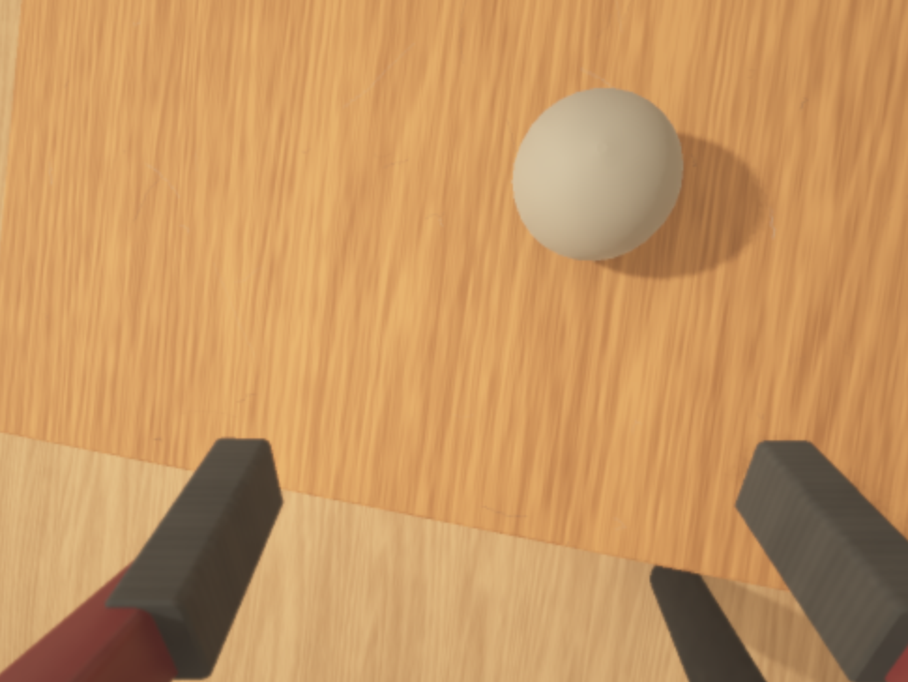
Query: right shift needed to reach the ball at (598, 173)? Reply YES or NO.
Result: YES
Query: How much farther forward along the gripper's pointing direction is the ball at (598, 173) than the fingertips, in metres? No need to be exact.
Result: approximately 0.11 m
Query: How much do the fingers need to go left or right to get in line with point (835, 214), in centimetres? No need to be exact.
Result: right by 16 cm
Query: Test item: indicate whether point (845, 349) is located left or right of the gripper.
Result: right
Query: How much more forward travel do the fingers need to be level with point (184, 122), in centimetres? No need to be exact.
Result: approximately 23 cm
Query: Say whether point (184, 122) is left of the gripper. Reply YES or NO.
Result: YES
